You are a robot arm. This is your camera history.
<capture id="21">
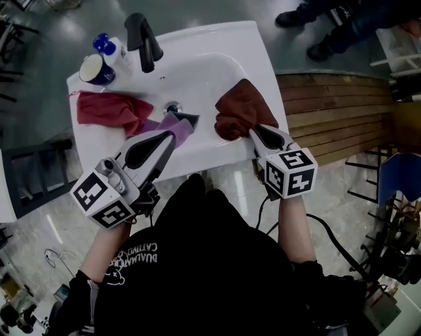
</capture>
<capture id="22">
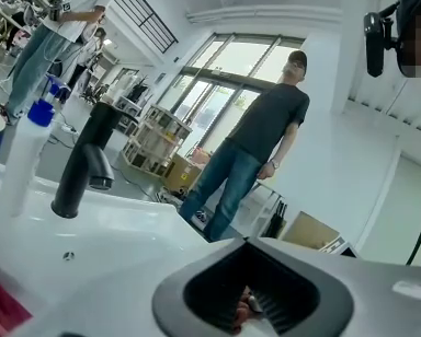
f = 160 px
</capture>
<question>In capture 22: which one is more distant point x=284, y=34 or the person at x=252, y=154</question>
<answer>I think point x=284, y=34.</answer>
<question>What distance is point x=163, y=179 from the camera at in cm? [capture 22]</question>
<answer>The depth is 244 centimeters.</answer>
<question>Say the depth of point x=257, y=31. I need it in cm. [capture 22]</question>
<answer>About 374 centimeters.</answer>
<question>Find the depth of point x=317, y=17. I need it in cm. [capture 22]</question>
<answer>238 centimeters or so.</answer>
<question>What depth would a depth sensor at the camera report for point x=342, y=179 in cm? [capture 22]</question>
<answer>Somewhere near 184 centimeters.</answer>
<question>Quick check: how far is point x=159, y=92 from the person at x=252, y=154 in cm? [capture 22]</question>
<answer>Straight line: 472 centimeters.</answer>
